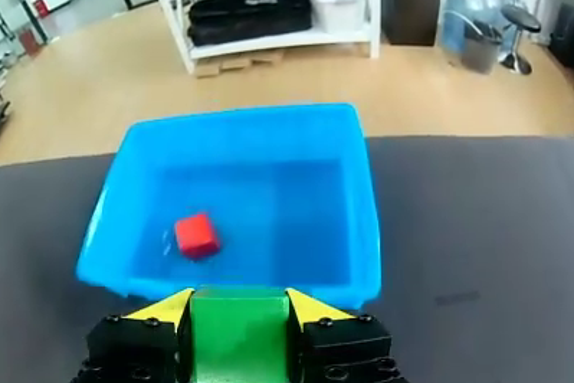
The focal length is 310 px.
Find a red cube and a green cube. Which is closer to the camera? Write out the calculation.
Red cube: pixel (197, 241), depth ~ 25.3 cm
Green cube: pixel (239, 323), depth ~ 9.4 cm
Compare the depths: 9.4 < 25.3
Closer to the camera: green cube
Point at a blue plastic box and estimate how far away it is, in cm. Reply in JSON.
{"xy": [281, 179], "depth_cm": 30.7}
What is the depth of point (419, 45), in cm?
153.7
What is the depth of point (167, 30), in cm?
225.0
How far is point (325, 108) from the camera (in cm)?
25.4
